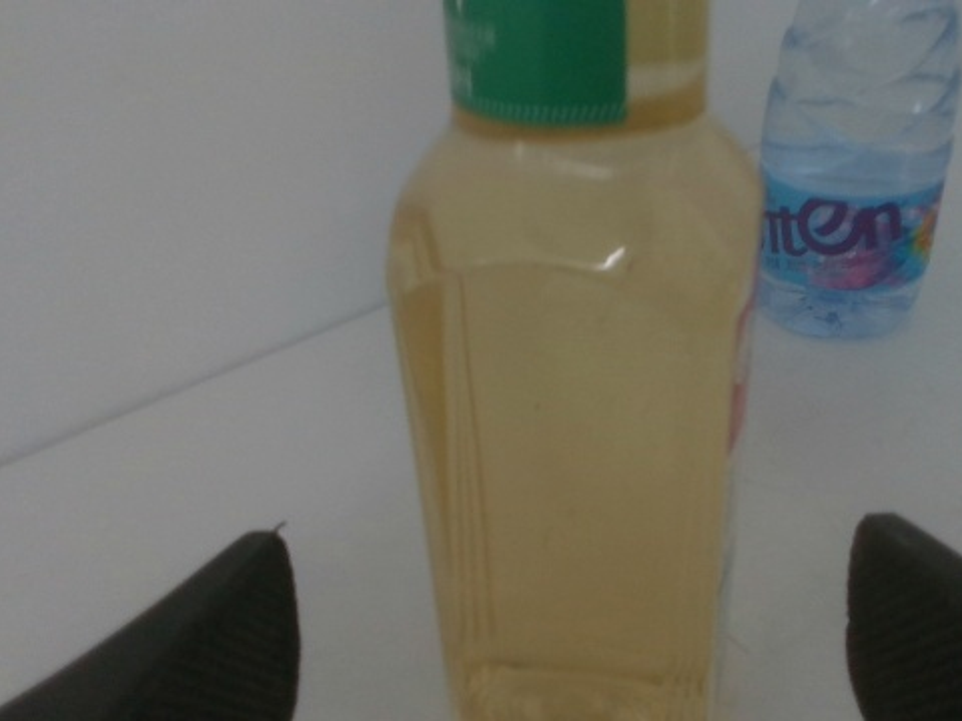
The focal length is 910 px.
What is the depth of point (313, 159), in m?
0.346
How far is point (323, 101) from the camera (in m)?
0.339
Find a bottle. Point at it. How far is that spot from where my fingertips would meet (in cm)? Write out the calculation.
Where the fingertips would meet: at (567, 597), depth ≈ 11.9 cm
Bottle: at (860, 113), depth ≈ 29.5 cm
Forward = object depth − fingertip depth = 29.5 − 11.9 = 17.6 cm
Right of the fingertips ≈ 10.1 cm
Down from the fingertips ≈ -11.1 cm
Straight-line distance = √(forward² + right² + down²) = √(17.6² + 10.1² + (-11.1)²) = 23.1 cm
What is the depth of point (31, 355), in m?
0.311
